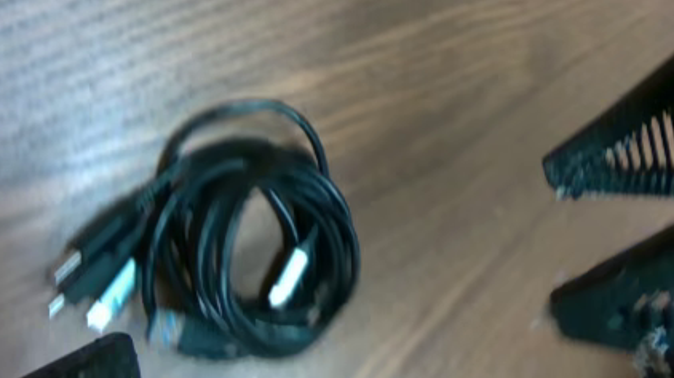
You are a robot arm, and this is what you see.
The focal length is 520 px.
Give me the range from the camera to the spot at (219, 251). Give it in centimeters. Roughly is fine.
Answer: 22 cm.
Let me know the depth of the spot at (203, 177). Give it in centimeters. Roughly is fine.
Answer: 23 cm.
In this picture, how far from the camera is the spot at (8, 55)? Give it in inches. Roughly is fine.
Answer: 9 in.
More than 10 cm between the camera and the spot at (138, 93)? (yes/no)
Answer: Yes.
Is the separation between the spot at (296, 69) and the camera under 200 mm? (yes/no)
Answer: No.
